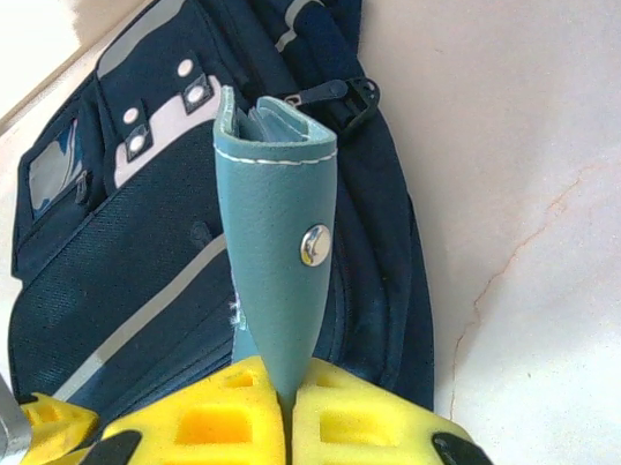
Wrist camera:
Now determine: the bag at (120, 277) or the teal leather pouch at (277, 231), which is farther from the camera?
(a) the teal leather pouch (b) the bag
Answer:
b
what length is the teal leather pouch at (277, 231)
(a) 3.7 cm (b) 7.8 cm (c) 5.4 cm
Answer:
c
Would you mind estimating how wide the teal leather pouch at (277, 231) is?
Answer:
1.6 cm
how far is the teal leather pouch at (277, 231) from the bag at (120, 277) in real life
(a) 7.7 cm (b) 24.5 cm (c) 13.7 cm
Answer:
b
